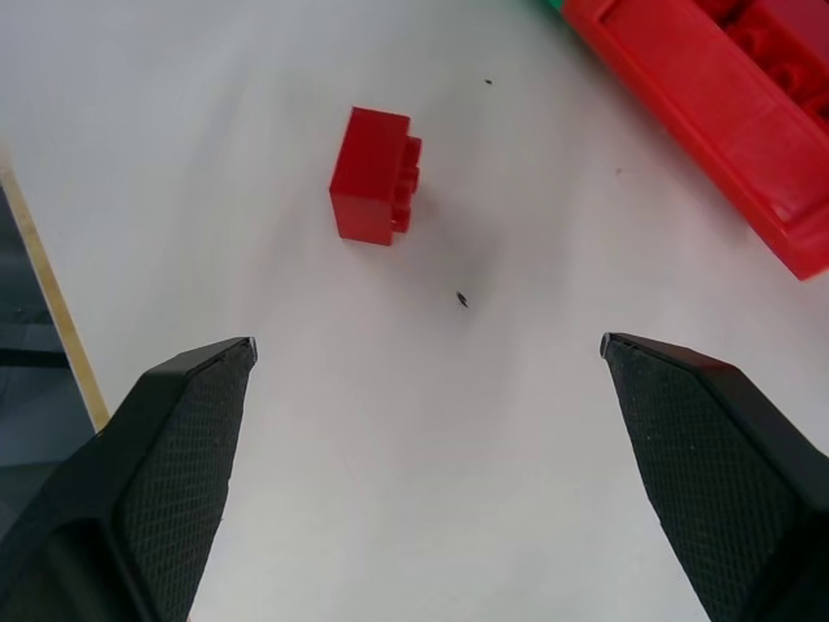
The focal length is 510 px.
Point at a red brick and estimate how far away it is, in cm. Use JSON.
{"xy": [374, 175], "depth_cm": 15.4}
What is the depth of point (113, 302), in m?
0.175
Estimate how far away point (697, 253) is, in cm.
17.9
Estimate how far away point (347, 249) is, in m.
0.185
